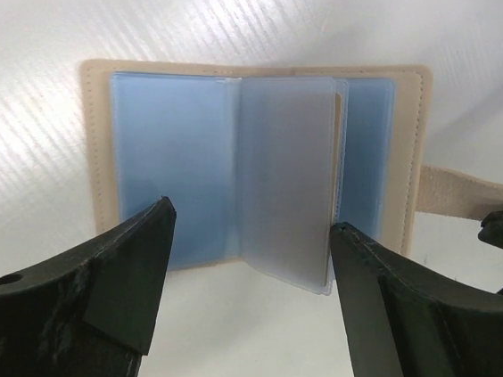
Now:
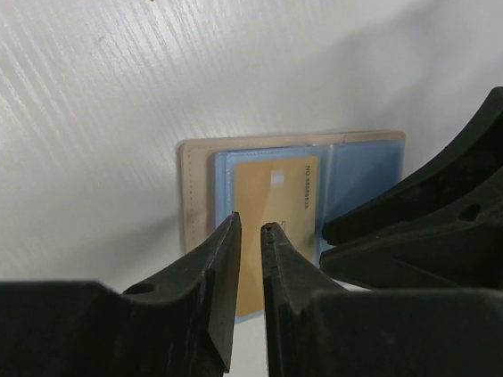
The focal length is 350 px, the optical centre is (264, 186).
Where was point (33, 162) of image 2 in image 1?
out of view
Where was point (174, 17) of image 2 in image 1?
out of view
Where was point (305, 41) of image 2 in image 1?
out of view
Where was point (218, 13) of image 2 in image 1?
out of view
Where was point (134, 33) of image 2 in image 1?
out of view
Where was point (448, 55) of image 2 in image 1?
out of view
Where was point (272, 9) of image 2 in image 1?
out of view
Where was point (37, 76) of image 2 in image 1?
out of view
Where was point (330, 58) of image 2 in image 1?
out of view
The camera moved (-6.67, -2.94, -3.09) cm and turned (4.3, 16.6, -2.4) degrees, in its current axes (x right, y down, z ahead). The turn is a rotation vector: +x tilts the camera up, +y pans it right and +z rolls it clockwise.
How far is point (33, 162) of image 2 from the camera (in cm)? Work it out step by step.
Match in image 1: out of view, so can't triangulate
Depth ~ 13.4 cm
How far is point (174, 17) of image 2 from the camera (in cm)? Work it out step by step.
Match in image 1: out of view, so can't triangulate
Depth ~ 15.1 cm
